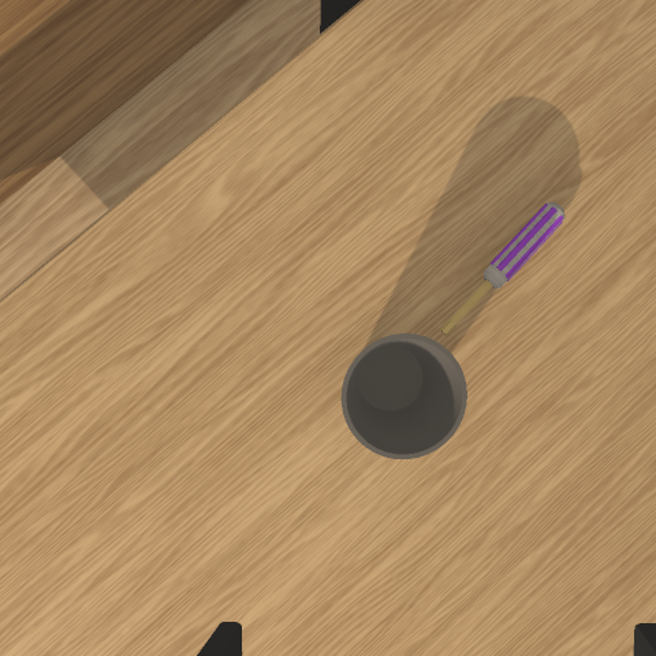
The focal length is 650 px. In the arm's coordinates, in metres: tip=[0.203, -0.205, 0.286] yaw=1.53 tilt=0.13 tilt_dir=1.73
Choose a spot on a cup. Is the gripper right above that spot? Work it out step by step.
Cup: at (403, 397)
Where the gripper would land: (354, 392)
Error right in the picture ≈ 0.036 m
Error up in the picture ≈ -0.008 m
Picture right, in the arm's axes = (cos(yaw), sin(yaw)) = (cos(1.53), sin(1.53)) = (0.041, 0.999)
Picture up, in the arm's axes = (-sin(yaw), cos(yaw)) = (-0.999, 0.041)
Move = error right × picture right + error up × picture up = 0.036 × (0.041, 0.999) + (-0.008) × (-0.999, 0.041) = (0.009, 0.036) m
New position = tip + move = (0.203, -0.205) + (0.009, 0.036) = (0.212, -0.169) m
Distance to move = √(0.009² + 0.036²) = 0.037 m
Lined up (within 0.02 m)? 0.037 ≥ 0.02, so no
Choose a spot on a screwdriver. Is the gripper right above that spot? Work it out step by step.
Screwdriver: at (511, 257)
Where the gripper would land: (354, 392)
Error right in the picture ≈ 0.108 m
Error up in the picture ≈ 0.090 m
Picture right, in the arm's axes = (cos(yaw), sin(yaw)) = (cos(1.53), sin(1.53)) = (0.041, 0.999)
Picture up, in the arm's axes = (-sin(yaw), cos(yaw)) = (-0.999, 0.041)
Move = error right × picture right + error up × picture up = 0.108 × (0.041, 0.999) + 0.090 × (-0.999, 0.041) = (-0.085, 0.112) m
New position = tip + move = (0.203, -0.205) + (-0.085, 0.112) = (0.118, -0.093) m
Distance to move = √((-0.085)² + 0.112²) = 0.141 m
Lined up (within 0.02 m)? 0.141 ≥ 0.02, so no
